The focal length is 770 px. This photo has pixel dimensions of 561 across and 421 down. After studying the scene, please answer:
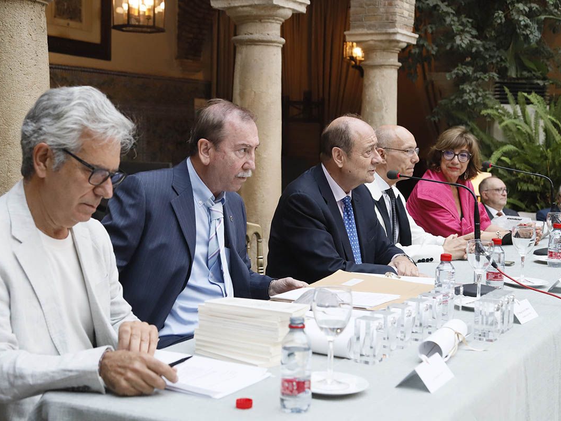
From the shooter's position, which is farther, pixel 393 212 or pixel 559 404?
pixel 393 212

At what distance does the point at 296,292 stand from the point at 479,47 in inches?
297

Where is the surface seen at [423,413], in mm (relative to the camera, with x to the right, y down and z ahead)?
(305, 432, 1642)

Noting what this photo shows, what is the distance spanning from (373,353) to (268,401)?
0.40 m

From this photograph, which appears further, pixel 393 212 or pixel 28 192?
pixel 393 212

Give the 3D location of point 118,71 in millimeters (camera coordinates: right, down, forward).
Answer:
(-2140, -1825, 10167)

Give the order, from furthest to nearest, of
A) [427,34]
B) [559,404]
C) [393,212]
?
[427,34], [393,212], [559,404]

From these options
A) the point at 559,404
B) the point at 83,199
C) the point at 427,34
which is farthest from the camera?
the point at 427,34

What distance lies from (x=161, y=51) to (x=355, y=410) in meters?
9.79

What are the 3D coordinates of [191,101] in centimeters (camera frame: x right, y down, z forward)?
(-135, -165, 1167)

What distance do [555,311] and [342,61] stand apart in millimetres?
10725

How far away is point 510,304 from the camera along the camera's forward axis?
92.7 inches

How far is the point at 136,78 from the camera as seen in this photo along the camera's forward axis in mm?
10534

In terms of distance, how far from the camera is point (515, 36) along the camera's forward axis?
952 cm

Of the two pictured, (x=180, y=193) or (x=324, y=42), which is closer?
(x=180, y=193)

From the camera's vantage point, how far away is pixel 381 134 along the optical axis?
495 cm

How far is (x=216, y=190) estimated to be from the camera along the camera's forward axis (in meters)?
3.02

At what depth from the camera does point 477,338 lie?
7.41ft

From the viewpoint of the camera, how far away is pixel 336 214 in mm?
3758

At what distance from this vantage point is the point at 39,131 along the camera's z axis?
1.94 m

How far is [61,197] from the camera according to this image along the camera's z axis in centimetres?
195

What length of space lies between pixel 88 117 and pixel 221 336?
0.66m

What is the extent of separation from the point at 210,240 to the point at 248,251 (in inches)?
82.6
